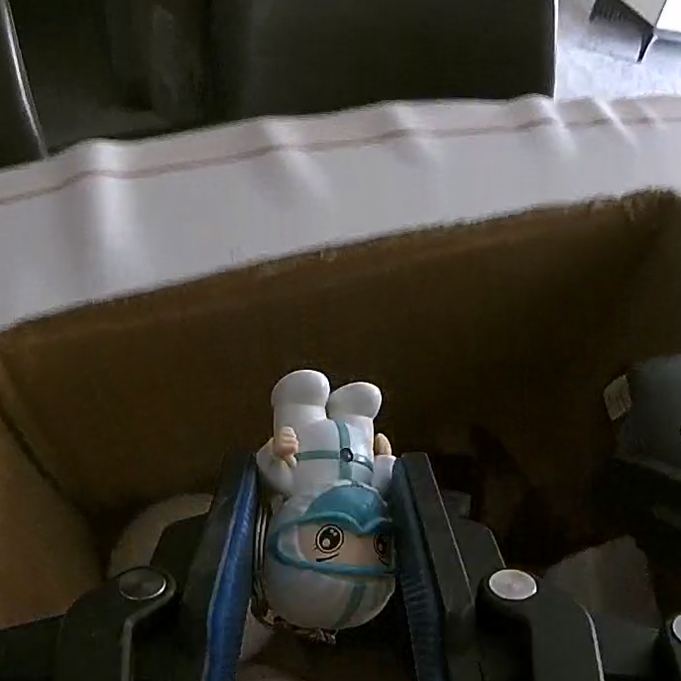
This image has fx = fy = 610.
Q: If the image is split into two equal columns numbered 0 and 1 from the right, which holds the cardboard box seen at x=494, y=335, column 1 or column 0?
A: Column 0
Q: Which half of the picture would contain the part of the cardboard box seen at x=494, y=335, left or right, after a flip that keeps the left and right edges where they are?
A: Right
